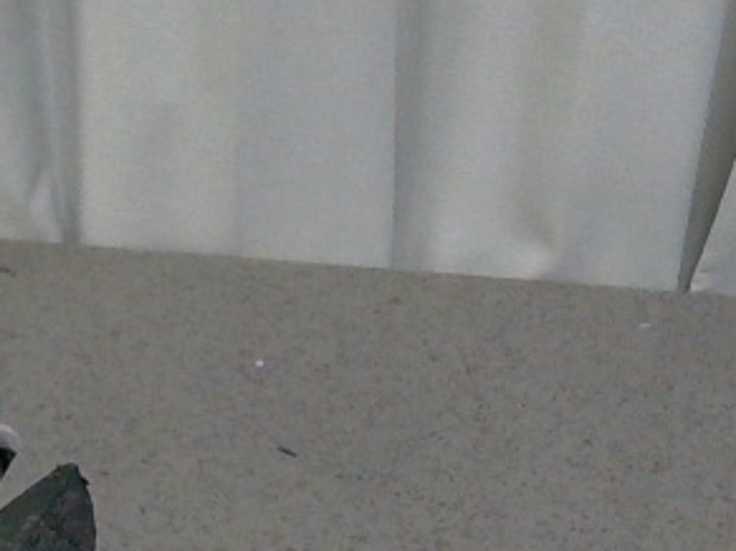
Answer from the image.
Relative to the camera, the point at (147, 281) sits at a depth of 63.7 cm.
The distance separating the point at (426, 400) and the point at (691, 13) is roughly 25.6 cm.
The point at (656, 147) lies at roughly 59.4 cm from the camera.
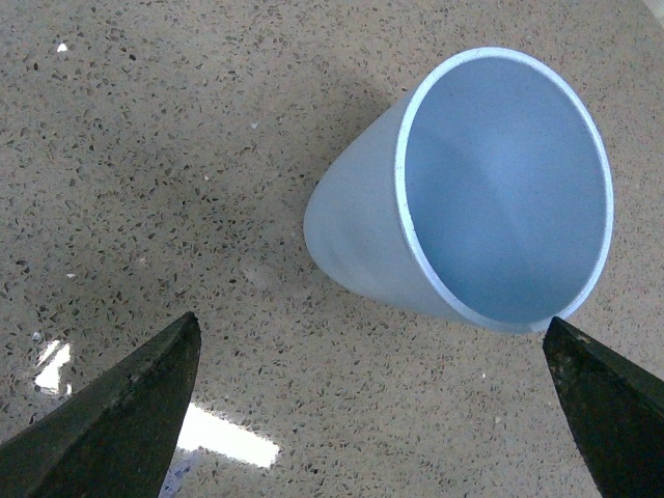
Relative to the camera, the point at (150, 261) sits at a depth of 16.7 cm.
The distance separating the point at (582, 43) and the point at (405, 438) is roughly 29.4 cm.
The point at (582, 43) lies at roughly 29.2 cm from the camera.
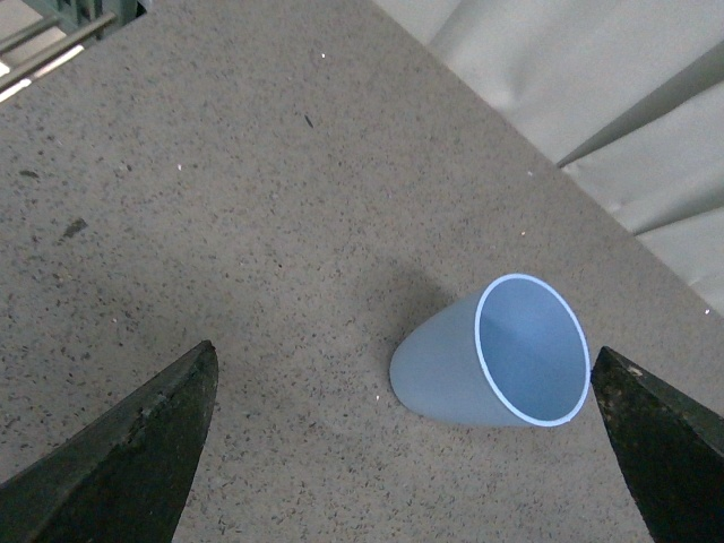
Relative to the camera, the point at (259, 446) sits at a depth of 24.8 cm.
The distance separating the point at (205, 485) and the point at (701, 519) is roughly 21.8 cm.
The point at (701, 519) lies at roughly 7.3 cm from the camera.
